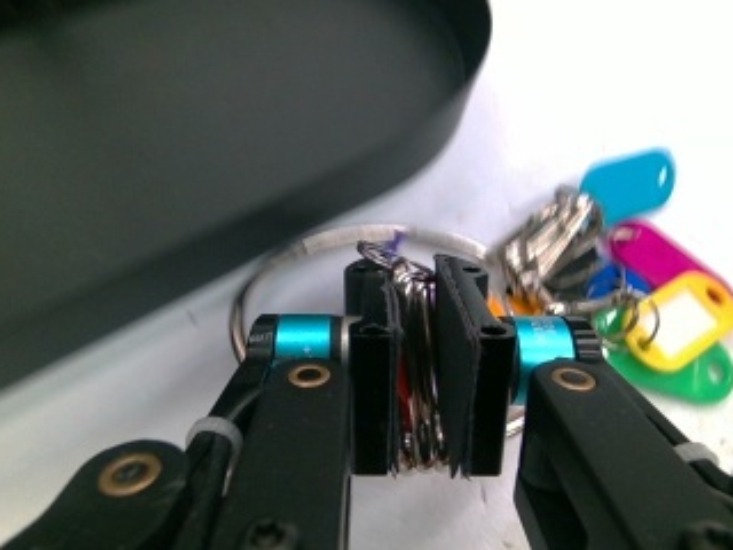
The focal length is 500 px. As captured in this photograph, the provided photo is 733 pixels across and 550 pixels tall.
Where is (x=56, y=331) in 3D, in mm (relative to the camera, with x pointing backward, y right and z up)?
(-126, -79, -14)

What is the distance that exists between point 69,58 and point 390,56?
0.409ft

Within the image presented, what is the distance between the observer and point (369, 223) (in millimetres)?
170

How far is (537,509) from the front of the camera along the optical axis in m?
0.070

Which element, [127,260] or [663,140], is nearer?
[127,260]

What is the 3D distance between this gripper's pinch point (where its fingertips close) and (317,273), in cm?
5.3

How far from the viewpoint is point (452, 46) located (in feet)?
0.688

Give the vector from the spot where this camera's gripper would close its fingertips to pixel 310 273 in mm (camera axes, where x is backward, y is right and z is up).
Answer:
(-46, -27, 8)

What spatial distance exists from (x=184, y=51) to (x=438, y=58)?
0.103 meters

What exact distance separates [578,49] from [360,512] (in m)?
0.209

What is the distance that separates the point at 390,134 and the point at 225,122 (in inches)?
2.39

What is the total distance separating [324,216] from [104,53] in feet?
0.375

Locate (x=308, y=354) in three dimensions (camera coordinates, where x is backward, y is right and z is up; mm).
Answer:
(-84, -10, -13)

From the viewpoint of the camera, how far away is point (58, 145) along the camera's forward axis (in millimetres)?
171

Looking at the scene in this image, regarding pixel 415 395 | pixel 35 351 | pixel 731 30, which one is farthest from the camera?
pixel 731 30

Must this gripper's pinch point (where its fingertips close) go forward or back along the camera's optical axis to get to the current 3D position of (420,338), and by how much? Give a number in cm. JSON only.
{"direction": "back", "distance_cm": 2.0}

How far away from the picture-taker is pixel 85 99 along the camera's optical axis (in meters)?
0.180

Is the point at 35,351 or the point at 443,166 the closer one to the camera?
the point at 35,351

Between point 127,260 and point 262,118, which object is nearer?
point 127,260

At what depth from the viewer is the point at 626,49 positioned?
22.3cm

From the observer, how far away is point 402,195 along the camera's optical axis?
176 millimetres

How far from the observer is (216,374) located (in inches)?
5.62

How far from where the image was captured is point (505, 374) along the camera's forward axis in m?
0.078

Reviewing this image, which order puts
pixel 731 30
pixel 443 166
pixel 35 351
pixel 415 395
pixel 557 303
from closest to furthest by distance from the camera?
pixel 415 395 < pixel 35 351 < pixel 557 303 < pixel 443 166 < pixel 731 30

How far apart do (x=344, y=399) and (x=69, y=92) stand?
178 millimetres

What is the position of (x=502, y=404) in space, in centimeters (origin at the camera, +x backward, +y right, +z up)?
(-8.0, 2.2, -2.1)

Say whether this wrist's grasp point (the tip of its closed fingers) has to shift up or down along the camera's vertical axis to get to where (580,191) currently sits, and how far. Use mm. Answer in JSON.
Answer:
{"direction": "up", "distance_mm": 35}
